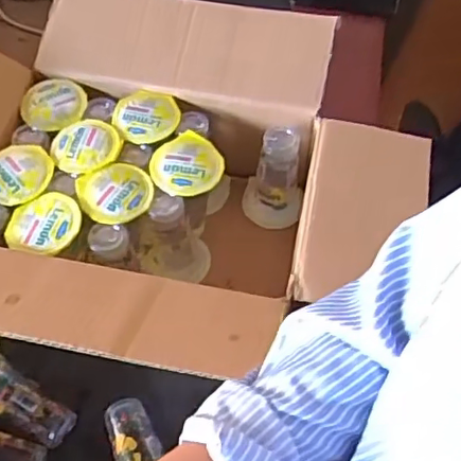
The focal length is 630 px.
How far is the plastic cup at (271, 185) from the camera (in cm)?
72.8
